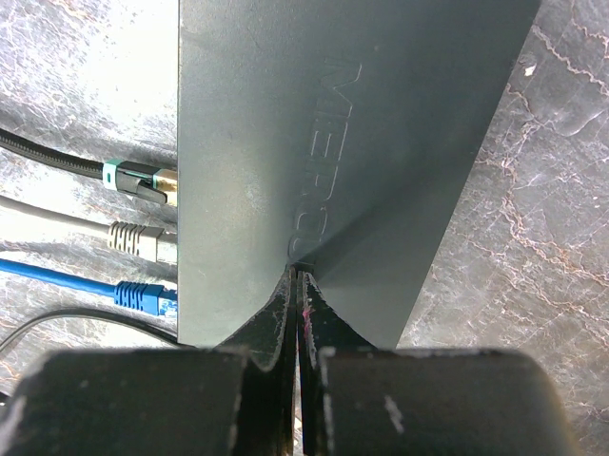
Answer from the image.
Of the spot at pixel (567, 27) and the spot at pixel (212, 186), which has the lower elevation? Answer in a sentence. Of the spot at pixel (567, 27) and the spot at pixel (212, 186), the spot at pixel (567, 27) is lower.
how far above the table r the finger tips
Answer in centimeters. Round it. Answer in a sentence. The tool tip's height over the table is 3 cm.
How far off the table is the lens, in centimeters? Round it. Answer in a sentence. The lens's height over the table is 15 cm.
